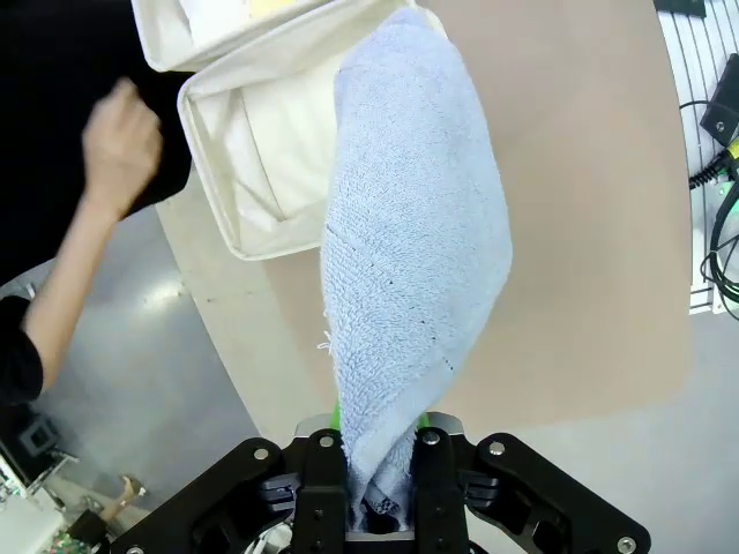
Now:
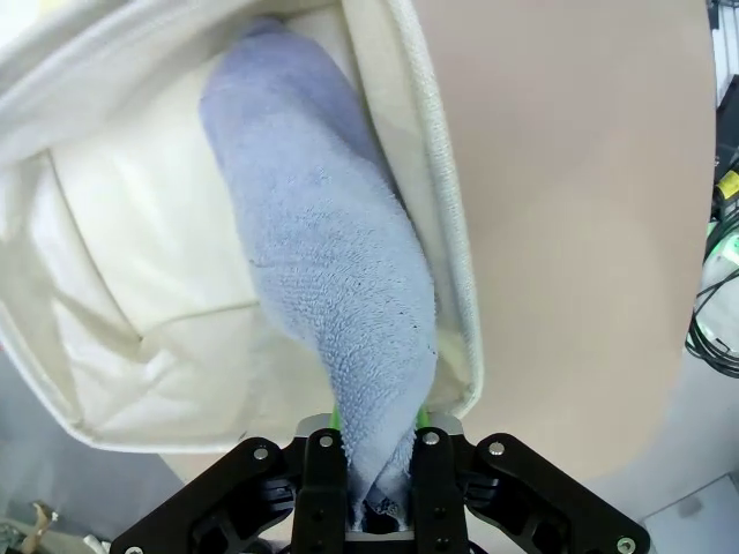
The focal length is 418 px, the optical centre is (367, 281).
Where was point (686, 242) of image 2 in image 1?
[669, 166]
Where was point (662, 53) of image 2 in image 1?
[617, 29]
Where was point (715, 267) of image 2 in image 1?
[737, 223]
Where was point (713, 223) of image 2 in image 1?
[729, 182]
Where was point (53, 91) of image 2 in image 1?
[269, 48]
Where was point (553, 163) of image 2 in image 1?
[547, 104]
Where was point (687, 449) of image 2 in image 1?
out of view
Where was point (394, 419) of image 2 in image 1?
moved
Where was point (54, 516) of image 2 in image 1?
[142, 491]
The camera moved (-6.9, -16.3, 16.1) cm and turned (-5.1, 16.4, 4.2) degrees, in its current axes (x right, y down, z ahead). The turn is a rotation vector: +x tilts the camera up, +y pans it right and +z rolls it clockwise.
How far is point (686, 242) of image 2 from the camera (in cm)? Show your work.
Match in image 1: (669, 166)
Lens distortion: too large to triangulate
Estimated depth ≈ 30.6 cm
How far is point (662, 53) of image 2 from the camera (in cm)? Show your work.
Match in image 1: (617, 29)
Lens distortion: too large to triangulate
Estimated depth ≈ 22.4 cm
